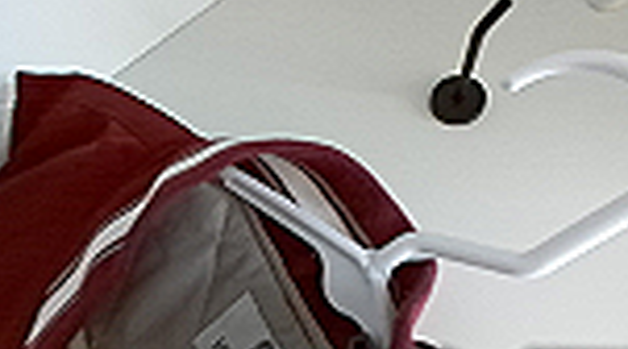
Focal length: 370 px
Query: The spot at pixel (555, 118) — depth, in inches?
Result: ~11.8 inches.
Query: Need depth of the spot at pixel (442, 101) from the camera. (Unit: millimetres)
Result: ~316 millimetres.
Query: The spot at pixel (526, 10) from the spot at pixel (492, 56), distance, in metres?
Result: ~0.049 metres.
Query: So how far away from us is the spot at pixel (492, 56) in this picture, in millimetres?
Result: ~317 millimetres.
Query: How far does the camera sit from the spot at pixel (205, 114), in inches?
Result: ~13.9 inches.
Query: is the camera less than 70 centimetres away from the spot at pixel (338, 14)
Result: Yes.
